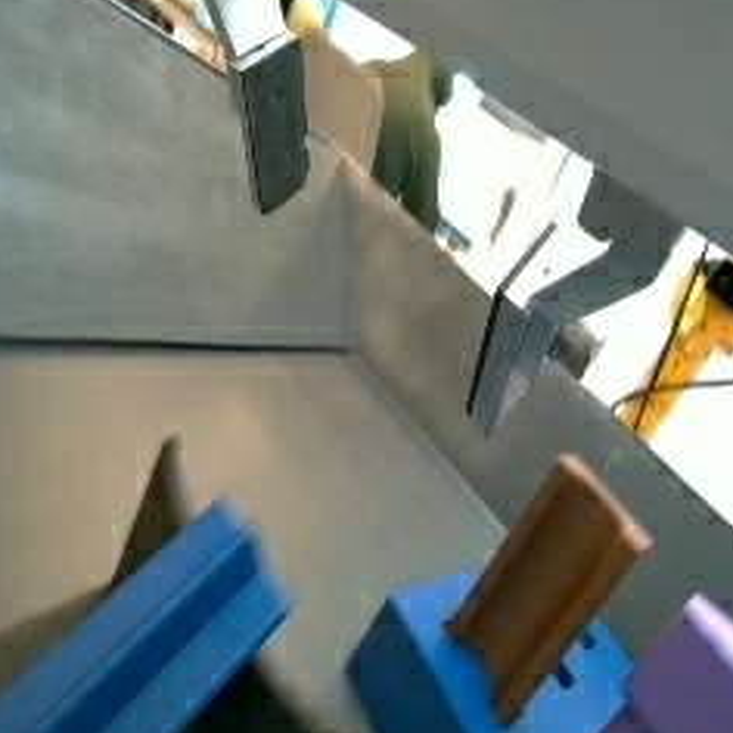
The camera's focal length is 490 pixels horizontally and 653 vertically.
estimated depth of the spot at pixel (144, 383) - 14 inches
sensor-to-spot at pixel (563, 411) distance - 21 inches
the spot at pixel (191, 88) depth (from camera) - 17 inches
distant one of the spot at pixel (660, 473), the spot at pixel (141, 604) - The spot at pixel (660, 473)
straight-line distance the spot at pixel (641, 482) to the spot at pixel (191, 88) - 21 inches
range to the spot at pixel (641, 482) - 20 inches
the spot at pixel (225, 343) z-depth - 18 inches
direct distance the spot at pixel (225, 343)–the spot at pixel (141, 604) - 12 inches
